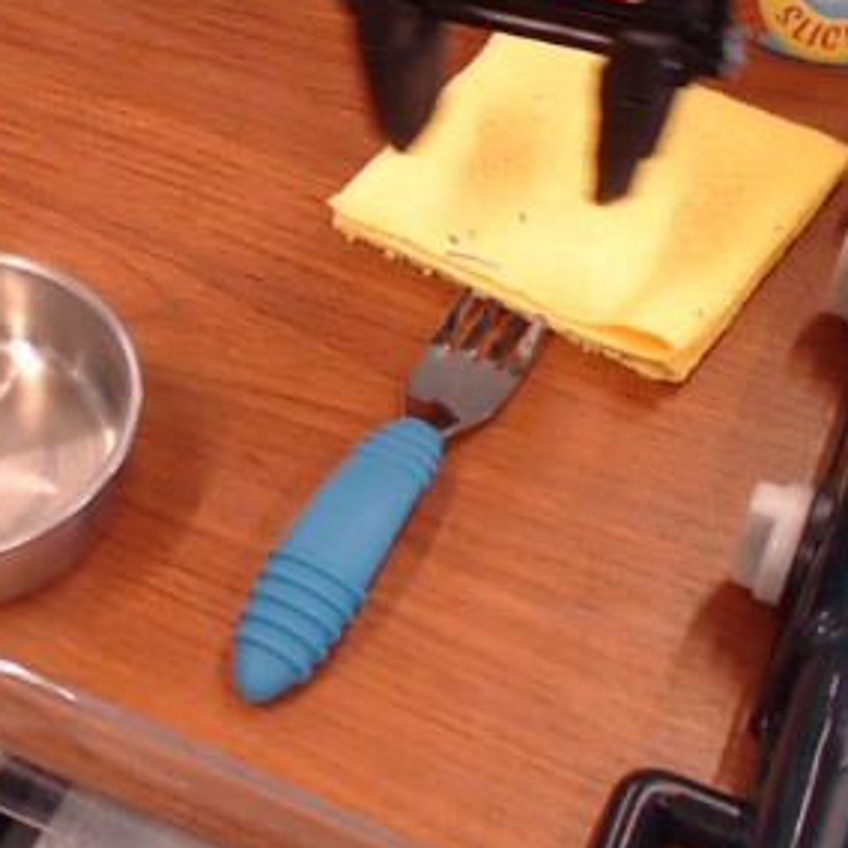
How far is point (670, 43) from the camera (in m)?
0.408
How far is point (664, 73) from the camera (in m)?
0.411
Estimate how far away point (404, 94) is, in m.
0.459
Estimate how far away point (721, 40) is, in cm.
40.9
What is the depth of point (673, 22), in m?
0.407
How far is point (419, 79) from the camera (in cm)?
46.5
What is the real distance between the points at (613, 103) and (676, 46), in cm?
1.9
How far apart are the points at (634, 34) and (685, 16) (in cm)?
1.4
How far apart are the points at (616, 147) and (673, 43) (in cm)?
2.9
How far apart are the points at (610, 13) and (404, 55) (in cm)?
5.5
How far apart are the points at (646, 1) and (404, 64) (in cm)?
6.6
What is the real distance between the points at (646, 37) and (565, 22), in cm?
2.5
